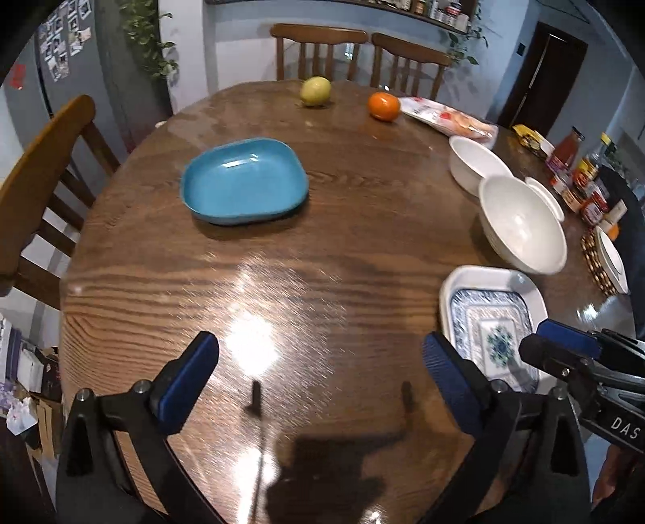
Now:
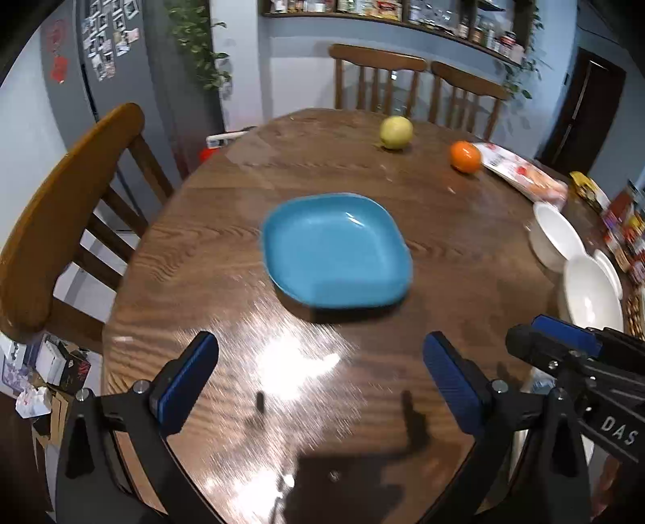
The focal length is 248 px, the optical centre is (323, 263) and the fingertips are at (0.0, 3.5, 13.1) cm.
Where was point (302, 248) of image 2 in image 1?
[217, 184]
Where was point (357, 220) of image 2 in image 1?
[263, 158]
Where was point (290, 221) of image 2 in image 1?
[208, 166]
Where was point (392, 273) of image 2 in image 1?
[291, 191]
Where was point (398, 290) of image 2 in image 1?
[295, 201]
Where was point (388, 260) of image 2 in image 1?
[289, 183]
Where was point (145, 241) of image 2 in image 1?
[95, 205]
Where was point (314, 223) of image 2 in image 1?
[229, 165]
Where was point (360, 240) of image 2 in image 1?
[267, 173]
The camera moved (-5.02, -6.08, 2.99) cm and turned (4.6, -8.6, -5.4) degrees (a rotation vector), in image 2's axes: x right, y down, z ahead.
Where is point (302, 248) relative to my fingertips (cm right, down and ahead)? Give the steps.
Match in image 1: (217, 184)
Lens distortion: too large to triangulate
Depth by eye: about 23.9 cm
Right of the camera = (x - centre x) * depth / focal length = (302 - 323) * 23.9 / 248 = -2.0 cm
Down from the camera = (y - centre y) * depth / focal length = (248 - 263) * 23.9 / 248 = -1.4 cm
Offset = (right, down, depth) - fingertips = (-2.0, -1.4, 23.9) - (0.0, 3.5, 13.1) = (-2.0, -4.9, 10.8) cm
Between the fingers? no
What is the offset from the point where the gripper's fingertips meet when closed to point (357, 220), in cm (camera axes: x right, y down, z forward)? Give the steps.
Match in image 1: (263, 158)
Lens distortion: too large to triangulate
Depth by eye: about 26.2 cm
Right of the camera = (x - centre x) * depth / focal length = (357 - 323) * 26.2 / 248 = 3.6 cm
Down from the camera = (y - centre y) * depth / focal length = (220 - 263) * 26.2 / 248 = -4.5 cm
Offset = (right, down, depth) - fingertips = (3.6, -4.5, 26.2) - (0.0, 3.5, 13.1) = (3.6, -8.0, 13.1) cm
Between the fingers? no
